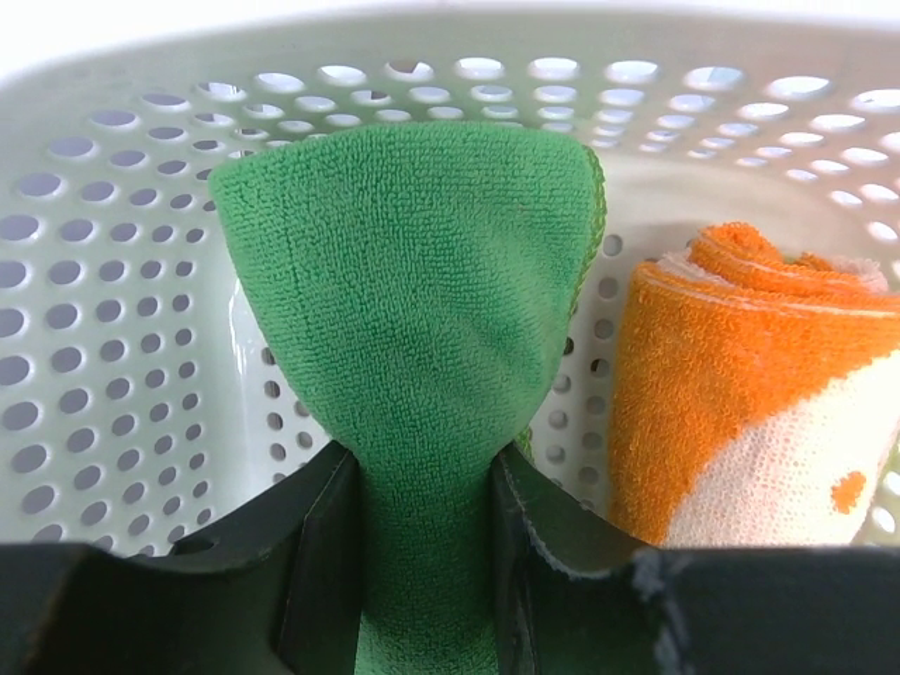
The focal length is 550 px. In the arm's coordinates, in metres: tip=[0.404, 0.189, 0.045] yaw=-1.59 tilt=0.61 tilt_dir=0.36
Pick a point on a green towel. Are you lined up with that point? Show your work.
Green towel: pixel (411, 259)
Going straight down, the gripper lands at: (428, 432)
Gap right in the picture ≈ 0.007 m, ignoring height (the point only appears left of the landing spot because of the viewpoint)
Gap up in the picture ≈ 0.051 m
Picture right, in the arm's axes = (cos(yaw), sin(yaw)) = (cos(-1.59), sin(-1.59)) = (-0.019, -1.000)
Picture up, in the arm's axes = (-sin(yaw), cos(yaw)) = (1.000, -0.019)
Move = gap right · picture right + gap up · picture up = 0.007 · (-0.019, -1.000) + 0.051 · (1.000, -0.019) = (0.051, -0.008) m
New position = tip + move = (0.404, 0.189) + (0.051, -0.008) = (0.455, 0.181) m
Length of the move = √(0.051² + (-0.008)²) = 0.052 m
Lined up (within 0.02 m)? 0.052 ≥ 0.02, so no
